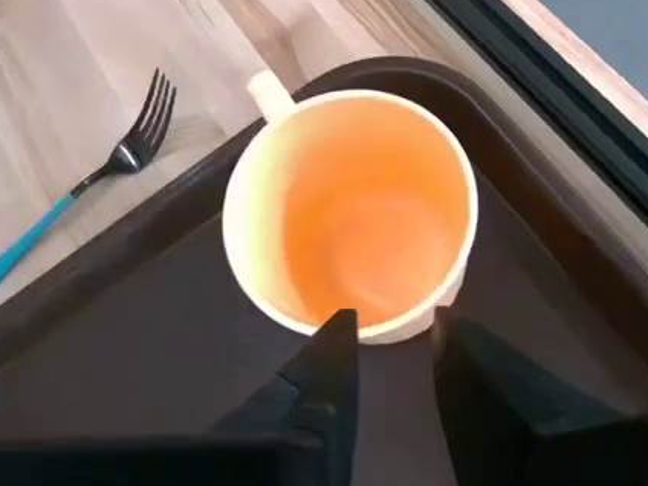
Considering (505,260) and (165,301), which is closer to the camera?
(505,260)

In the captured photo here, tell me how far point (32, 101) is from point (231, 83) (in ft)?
0.477

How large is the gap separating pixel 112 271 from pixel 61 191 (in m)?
0.073

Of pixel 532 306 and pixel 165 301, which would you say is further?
pixel 165 301

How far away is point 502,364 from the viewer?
0.245ft

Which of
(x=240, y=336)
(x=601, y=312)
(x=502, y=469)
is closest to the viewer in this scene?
(x=502, y=469)

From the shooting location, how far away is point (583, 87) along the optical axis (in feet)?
0.775

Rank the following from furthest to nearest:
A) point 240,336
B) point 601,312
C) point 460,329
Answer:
1. point 240,336
2. point 601,312
3. point 460,329

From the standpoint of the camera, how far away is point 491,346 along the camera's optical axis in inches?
3.22

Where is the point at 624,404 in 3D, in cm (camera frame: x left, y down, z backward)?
(-13.2, 7.1, -21.1)

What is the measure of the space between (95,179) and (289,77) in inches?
5.29

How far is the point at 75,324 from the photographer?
0.288 meters

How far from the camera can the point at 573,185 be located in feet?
0.764

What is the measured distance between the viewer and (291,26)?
0.310m

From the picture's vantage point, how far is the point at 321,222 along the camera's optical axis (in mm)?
223

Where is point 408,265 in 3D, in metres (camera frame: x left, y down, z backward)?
(-0.036, 0.009, -0.211)

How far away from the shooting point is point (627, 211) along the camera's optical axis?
0.225 meters

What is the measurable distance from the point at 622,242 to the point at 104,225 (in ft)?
0.917

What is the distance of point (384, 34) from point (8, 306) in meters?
0.265

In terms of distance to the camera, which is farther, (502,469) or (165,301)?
(165,301)

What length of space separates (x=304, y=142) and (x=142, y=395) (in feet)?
0.546

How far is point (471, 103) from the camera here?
9.77 inches

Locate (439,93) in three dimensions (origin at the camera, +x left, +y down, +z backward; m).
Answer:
(-0.061, -0.078, -0.257)
